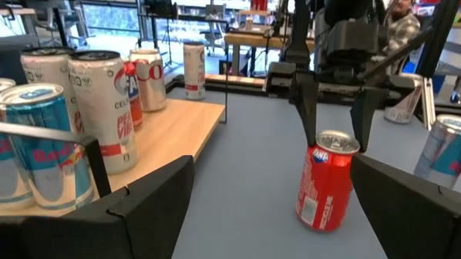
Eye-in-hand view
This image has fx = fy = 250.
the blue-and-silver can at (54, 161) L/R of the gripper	Left
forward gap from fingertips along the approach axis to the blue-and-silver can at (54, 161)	0.118 m
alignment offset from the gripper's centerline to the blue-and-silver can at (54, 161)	0.202 m to the left, 0.064 m down
